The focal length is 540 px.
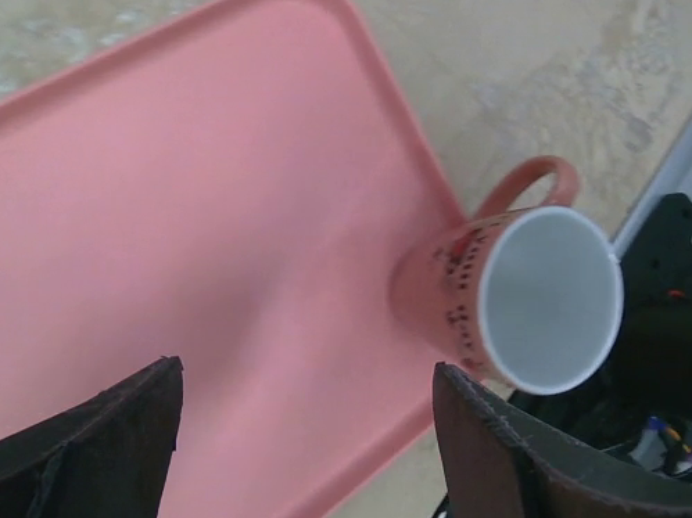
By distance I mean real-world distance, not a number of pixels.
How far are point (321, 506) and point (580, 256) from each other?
16.3 centimetres

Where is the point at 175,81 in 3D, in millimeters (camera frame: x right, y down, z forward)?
(-73, -76, 233)

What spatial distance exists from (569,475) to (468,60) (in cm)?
26.1

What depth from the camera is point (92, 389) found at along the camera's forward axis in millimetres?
219

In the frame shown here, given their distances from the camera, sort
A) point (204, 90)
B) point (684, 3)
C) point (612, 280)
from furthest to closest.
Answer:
point (684, 3)
point (204, 90)
point (612, 280)

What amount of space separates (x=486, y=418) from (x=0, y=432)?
7.84 inches

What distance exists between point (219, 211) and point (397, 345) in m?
0.110

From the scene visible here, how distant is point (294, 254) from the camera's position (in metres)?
0.253

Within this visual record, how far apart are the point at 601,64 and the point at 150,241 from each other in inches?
10.92

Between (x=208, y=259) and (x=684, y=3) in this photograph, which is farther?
(x=684, y=3)

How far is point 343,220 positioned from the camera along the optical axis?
0.262 metres

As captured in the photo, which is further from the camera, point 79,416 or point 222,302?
point 222,302

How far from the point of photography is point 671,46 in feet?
1.148

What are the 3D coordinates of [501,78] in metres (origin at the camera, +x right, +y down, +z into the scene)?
(0.085, -0.099, 0.301)

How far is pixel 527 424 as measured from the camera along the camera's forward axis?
0.096 m

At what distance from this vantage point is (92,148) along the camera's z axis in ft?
0.723

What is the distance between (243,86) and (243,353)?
0.395 ft

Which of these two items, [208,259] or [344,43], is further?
[344,43]

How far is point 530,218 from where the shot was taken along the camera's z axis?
195 mm

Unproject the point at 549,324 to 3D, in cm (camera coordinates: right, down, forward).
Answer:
(8.5, 2.8, 22.6)

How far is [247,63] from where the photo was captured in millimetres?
245

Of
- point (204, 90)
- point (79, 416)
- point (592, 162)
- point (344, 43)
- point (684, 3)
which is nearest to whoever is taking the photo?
point (79, 416)

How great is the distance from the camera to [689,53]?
0.356 metres
